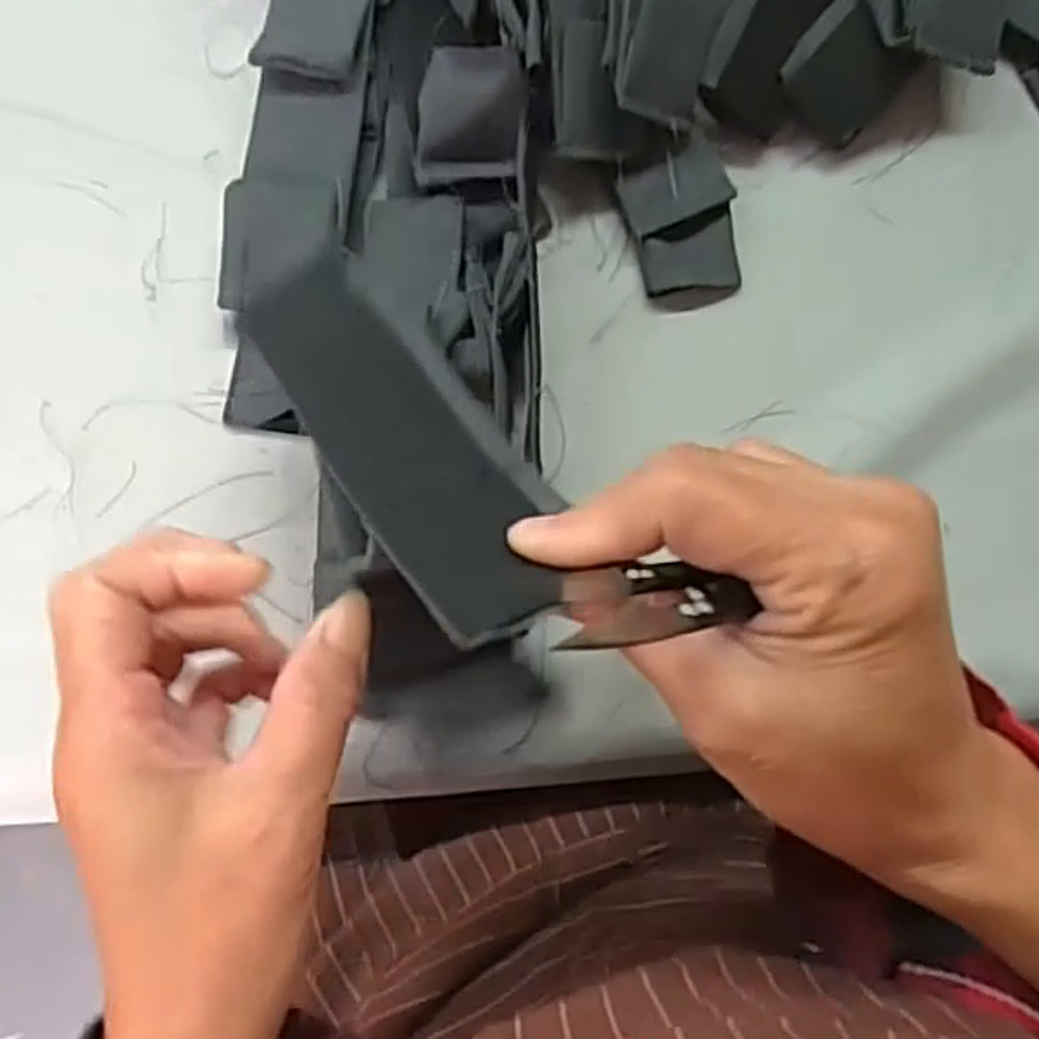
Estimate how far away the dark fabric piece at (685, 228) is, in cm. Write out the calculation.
Edge pixels: (678, 143), (678, 295)
Physical span ≈ 6.4 cm
Apparent span = 295 - 143 = 152 px
Focal length ≈ 980 px
Depth = focal length × physical span / apparent span = 980 × 6.4 / 152 = 41.3 cm
